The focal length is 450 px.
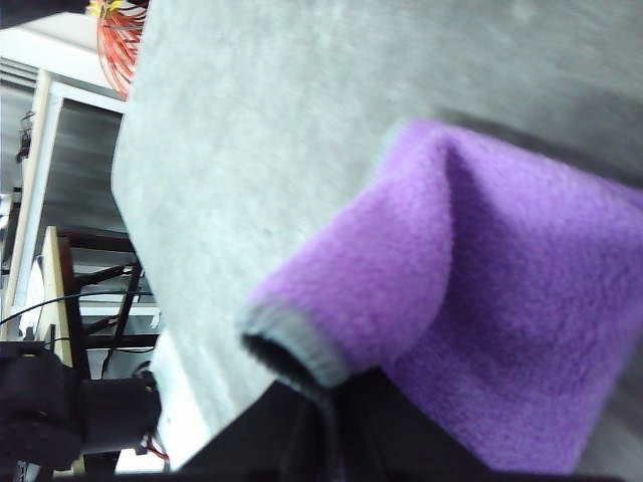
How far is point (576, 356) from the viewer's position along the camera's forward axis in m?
0.123

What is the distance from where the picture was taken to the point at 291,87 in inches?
11.22

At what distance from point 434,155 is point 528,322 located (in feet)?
0.187

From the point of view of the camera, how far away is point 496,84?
0.548ft

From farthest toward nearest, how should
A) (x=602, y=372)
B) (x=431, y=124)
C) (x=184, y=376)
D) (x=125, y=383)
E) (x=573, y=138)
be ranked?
(x=125, y=383) → (x=184, y=376) → (x=431, y=124) → (x=573, y=138) → (x=602, y=372)

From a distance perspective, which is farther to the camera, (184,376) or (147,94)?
(147,94)

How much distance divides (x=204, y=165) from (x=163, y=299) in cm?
13.7

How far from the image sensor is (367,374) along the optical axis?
0.317 ft

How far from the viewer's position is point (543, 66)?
6.02 inches

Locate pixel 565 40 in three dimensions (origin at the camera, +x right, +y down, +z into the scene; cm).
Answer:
(7.6, -6.4, 14.7)

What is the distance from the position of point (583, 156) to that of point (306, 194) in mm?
149

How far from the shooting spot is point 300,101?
0.274 m

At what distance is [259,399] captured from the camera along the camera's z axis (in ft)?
0.289

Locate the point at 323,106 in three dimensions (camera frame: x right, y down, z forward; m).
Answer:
(-0.004, -0.075, 0.256)

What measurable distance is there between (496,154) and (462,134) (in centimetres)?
1.5

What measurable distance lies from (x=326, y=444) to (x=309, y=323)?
1.13 inches

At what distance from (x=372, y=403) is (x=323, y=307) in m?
0.020

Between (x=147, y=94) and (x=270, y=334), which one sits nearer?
(x=270, y=334)

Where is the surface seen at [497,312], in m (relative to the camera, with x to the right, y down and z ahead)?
(0.049, 0.021, 0.133)

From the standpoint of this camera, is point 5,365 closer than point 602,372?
No

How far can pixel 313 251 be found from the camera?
99mm

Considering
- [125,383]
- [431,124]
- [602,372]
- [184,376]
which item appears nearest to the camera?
[602,372]

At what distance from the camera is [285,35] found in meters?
0.299
